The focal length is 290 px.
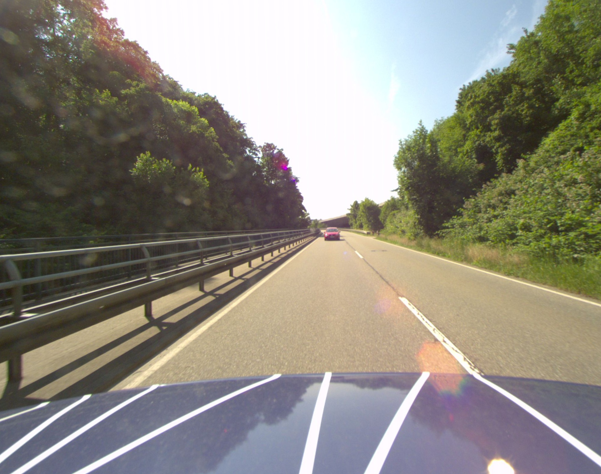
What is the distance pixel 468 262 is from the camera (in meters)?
11.2

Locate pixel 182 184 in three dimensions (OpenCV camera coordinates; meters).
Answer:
(-8.75, -4.01, 22.93)

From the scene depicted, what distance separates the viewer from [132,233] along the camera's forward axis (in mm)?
20888

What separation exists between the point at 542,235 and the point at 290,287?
8.16 m

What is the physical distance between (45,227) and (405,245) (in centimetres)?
2173

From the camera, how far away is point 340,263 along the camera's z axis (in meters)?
12.9

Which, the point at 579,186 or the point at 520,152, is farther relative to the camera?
the point at 520,152

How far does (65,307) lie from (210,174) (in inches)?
993

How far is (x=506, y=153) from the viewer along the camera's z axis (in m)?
15.1

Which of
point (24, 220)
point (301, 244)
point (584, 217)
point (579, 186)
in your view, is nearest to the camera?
point (584, 217)

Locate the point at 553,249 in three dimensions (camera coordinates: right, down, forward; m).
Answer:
(7.07, 0.34, 7.35)

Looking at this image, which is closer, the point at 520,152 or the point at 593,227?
the point at 593,227

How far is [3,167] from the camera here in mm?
19426

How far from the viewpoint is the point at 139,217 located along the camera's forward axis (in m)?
21.1

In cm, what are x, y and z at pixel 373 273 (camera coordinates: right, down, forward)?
(266, 128, 1006)

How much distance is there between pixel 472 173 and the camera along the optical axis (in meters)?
17.8

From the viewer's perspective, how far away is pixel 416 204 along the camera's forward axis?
19310mm

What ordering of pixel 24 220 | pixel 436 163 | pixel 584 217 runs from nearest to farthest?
1. pixel 584 217
2. pixel 24 220
3. pixel 436 163

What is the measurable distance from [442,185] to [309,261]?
456 inches

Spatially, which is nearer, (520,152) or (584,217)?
(584,217)

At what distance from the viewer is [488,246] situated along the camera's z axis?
1170cm

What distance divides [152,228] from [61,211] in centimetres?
482

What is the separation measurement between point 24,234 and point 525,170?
24648mm
